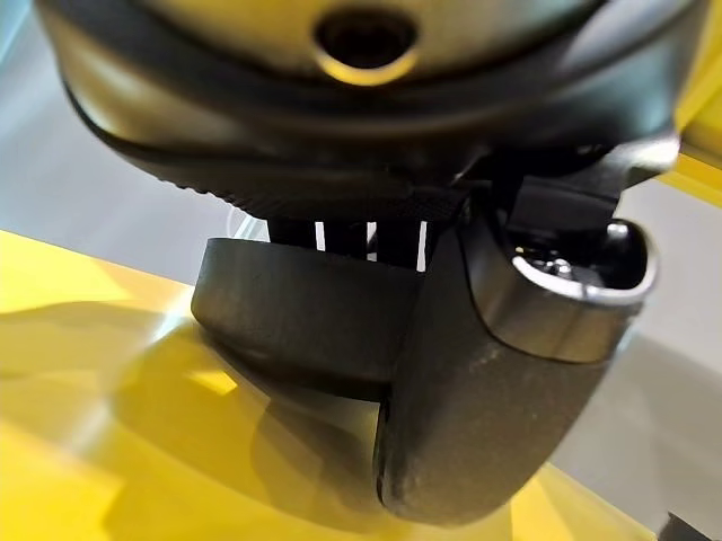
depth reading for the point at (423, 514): 8.3 centimeters
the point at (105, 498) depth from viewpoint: 6.6 centimeters
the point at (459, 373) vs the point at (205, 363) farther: the point at (205, 363)
